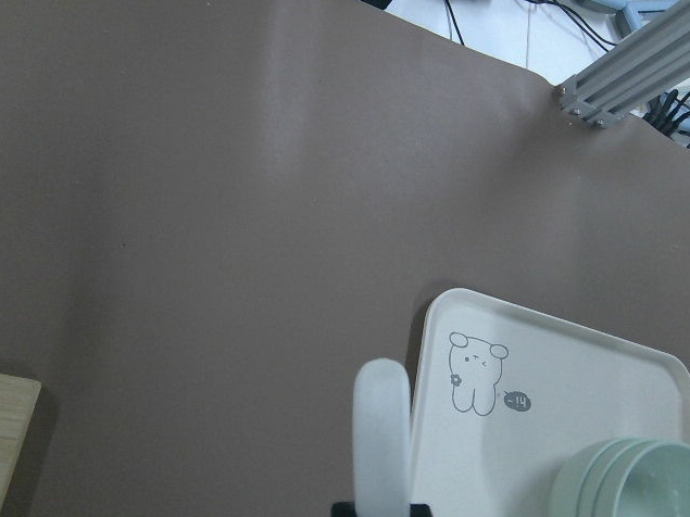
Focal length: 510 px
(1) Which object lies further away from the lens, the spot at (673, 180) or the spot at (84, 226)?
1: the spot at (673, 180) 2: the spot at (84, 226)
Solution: 1
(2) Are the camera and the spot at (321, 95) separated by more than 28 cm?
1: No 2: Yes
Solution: 2
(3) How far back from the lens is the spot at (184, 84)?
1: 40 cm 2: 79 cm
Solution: 1
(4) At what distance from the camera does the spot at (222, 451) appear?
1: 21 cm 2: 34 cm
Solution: 2
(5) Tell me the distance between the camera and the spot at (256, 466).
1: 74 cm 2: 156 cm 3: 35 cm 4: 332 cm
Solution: 3
